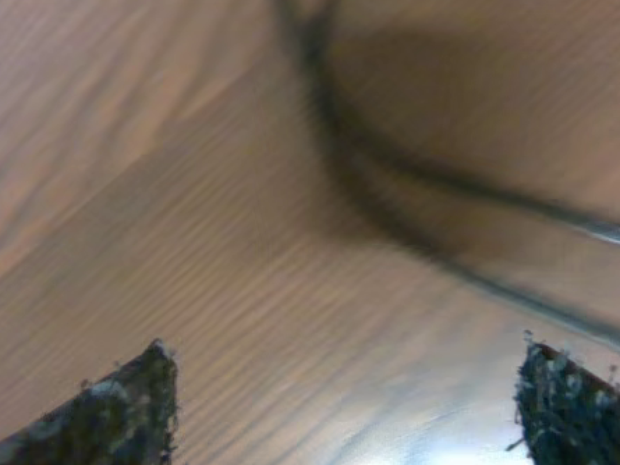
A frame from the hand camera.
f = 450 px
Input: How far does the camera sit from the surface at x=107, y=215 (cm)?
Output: Somewhere near 21.6 centimetres.
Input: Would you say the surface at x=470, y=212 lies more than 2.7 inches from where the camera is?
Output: Yep.
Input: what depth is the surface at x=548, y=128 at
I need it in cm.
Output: Somewhere near 16.1 centimetres.
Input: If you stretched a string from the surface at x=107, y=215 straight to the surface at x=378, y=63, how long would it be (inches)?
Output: About 5.5 inches apart.
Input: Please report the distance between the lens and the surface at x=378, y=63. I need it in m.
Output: About 0.181 metres from the camera.
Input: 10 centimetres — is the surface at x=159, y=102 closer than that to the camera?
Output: Nope.
